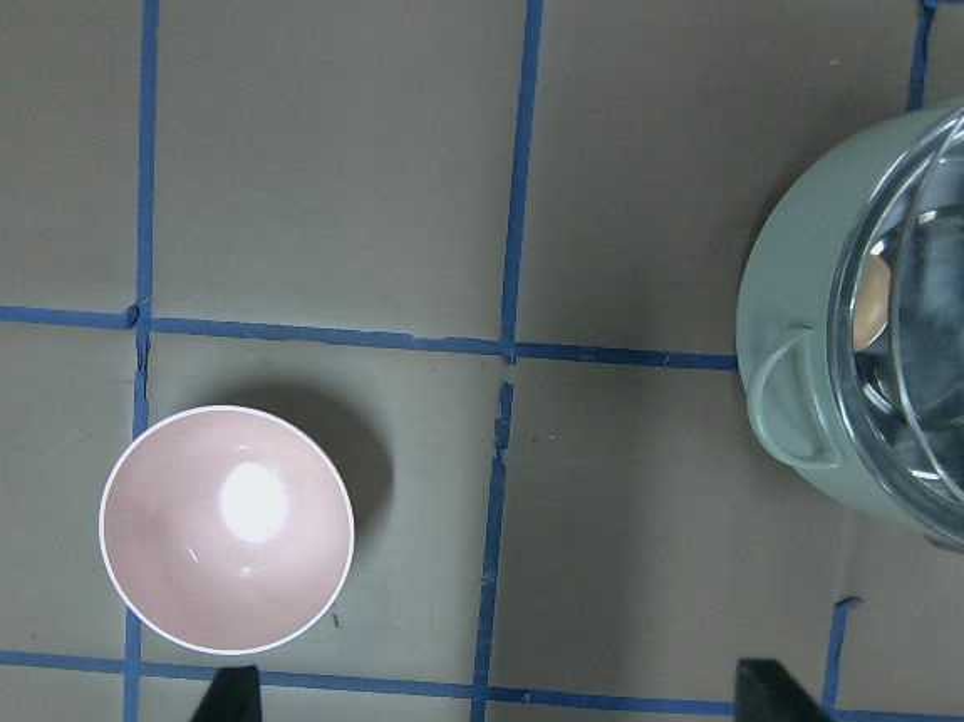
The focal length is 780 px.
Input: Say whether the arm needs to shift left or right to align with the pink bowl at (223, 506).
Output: left
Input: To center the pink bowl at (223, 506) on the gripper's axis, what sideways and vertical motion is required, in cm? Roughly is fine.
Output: 15 left, 5 down
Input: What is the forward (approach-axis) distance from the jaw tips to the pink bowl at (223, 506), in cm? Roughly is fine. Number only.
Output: 35
